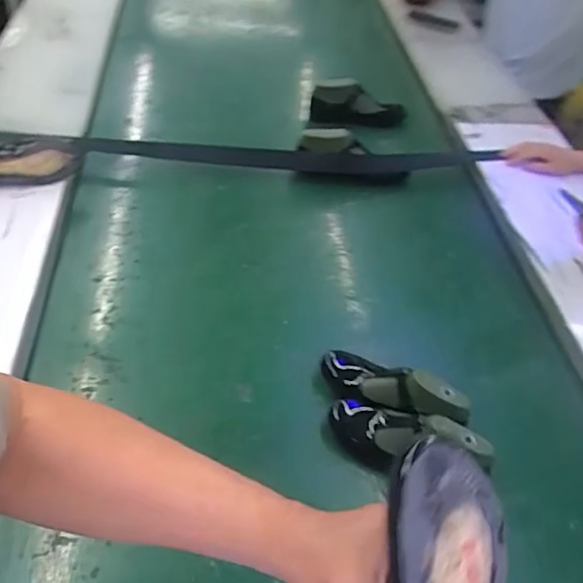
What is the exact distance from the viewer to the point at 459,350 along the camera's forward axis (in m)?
0.953

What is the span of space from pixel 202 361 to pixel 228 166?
487 millimetres

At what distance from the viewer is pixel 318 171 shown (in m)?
1.235

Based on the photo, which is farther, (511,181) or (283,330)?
(511,181)

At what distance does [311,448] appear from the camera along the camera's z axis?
80.2cm

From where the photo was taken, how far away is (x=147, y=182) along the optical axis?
1.229 metres

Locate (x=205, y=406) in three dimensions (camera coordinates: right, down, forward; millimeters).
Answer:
(-127, 169, 836)

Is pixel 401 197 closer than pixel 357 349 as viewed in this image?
No

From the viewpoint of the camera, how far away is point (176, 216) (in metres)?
1.159

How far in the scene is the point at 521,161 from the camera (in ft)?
4.115

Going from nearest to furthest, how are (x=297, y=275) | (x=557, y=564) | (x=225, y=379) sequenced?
(x=557, y=564), (x=225, y=379), (x=297, y=275)

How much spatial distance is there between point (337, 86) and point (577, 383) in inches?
35.20

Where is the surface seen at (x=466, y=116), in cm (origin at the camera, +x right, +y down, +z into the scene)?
(41.2, -41.2, 134.3)

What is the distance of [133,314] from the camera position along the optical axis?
37.11 inches

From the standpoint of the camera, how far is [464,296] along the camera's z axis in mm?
1026

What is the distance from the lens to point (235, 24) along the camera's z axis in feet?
8.243

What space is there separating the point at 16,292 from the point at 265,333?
17.65 inches

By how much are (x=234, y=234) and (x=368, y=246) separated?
0.851 feet

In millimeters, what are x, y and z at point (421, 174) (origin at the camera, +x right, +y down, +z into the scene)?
(279, -252, 1223)

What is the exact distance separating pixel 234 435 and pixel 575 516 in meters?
0.462

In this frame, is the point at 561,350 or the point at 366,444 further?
the point at 561,350

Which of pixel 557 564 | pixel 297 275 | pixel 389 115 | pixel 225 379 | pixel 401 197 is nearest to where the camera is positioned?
pixel 557 564

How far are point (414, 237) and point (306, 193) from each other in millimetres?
244
